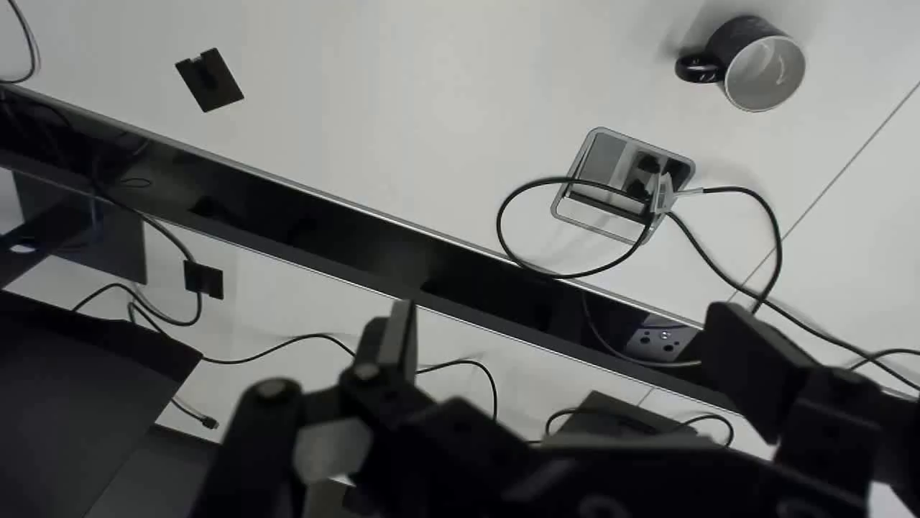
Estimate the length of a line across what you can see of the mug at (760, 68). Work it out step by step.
Actual span ≈ 11.9 cm
Edges: (707, 41), (798, 87)
Span in pixels = √((798 − 707)² + (87 − 41)²) = 102 px
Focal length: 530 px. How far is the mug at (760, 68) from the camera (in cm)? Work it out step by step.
Depth = focal length × actual span / span in pixels = 530 × 11.9 / 102 = 61.8 cm
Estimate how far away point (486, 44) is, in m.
0.694
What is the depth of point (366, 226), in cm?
88.6
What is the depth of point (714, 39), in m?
0.653
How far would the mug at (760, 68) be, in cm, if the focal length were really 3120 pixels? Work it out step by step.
Depth = focal length × actual span / span in pixels = 3120 × 11.9 / 102 = 364.0 cm
